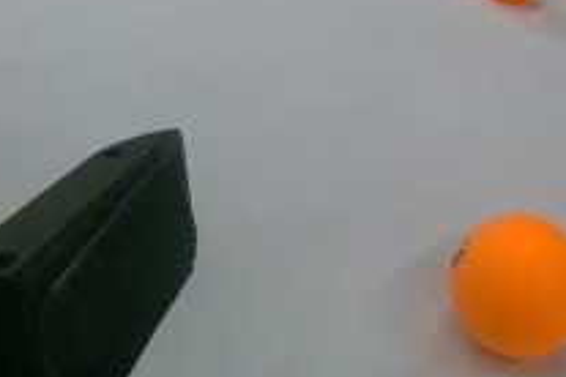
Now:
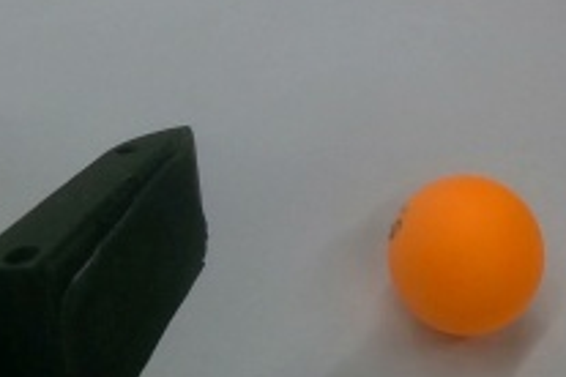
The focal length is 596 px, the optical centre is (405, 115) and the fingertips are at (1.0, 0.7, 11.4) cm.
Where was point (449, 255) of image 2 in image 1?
[507, 280]
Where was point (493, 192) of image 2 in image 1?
[544, 228]
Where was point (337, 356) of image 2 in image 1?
[400, 371]
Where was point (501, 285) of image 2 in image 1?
[551, 311]
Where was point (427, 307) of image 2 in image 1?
[483, 329]
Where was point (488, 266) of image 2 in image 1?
[539, 293]
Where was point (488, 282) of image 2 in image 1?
[541, 306]
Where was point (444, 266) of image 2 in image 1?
[502, 290]
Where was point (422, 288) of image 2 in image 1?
[479, 312]
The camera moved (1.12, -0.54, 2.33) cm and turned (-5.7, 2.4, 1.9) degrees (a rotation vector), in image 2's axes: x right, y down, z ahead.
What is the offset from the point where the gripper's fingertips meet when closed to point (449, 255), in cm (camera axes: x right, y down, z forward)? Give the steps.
In image 1: (507, 280)
Lens distortion: small
With the camera's turn undone = (507, 280) rotated by (5.7, -2.4, -1.9) degrees = (484, 214)
Parallax in y = 214 - 255 = -41 px
Pixels from centre = 214 - 115 = 99 px
Depth = (focal length * move down - pixels from centre * move ahead) / parallax = (596 * (-0.54) - 99 * 2.33) / (-41) = (-321.84 - 230.67) / (-41) = -552.51 / (-41) = 13.5 cm
Right of the camera = (x - centre x) * depth / focal length = (449 - 405) * 13.5 / 596 = 1.0 cm
Down from the camera = (y - centre y) * depth / focal length = (255 - 115) * 13.5 / 596 = 3.2 cm
Offset = (right, down, depth) - fingertips = (1.0, 3.2, 13.5) - (1.0, 0.7, 11.4) = (0.0, 2.5, 2.1) cm
Between the fingers? no
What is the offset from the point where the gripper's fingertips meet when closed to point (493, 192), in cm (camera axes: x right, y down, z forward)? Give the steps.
In image 1: (544, 228)
Lens distortion: small
With the camera's turn undone = (544, 228) rotated by (5.7, -2.4, -1.9) degrees = (519, 163)
Parallax in y = 163 - 192 = -29 px
Pixels from centre = 163 - 115 = 48 px
Depth = (focal length * move down - pixels from centre * move ahead) / parallax = (596 * (-0.54) - 48 * 2.33) / (-29) = (-321.84 - 111.84) / (-29) = -433.68 / (-29) = 15.0 cm
Right of the camera = (x - centre x) * depth / focal length = (493 - 405) * 15.0 / 596 = 2.2 cm
Down from the camera = (y - centre y) * depth / focal length = (192 - 115) * 15.0 / 596 = 1.9 cm
Offset = (right, down, depth) - fingertips = (2.2, 1.9, 15.0) - (1.0, 0.7, 11.4) = (1.2, 1.2, 3.6) cm
Between the fingers? no
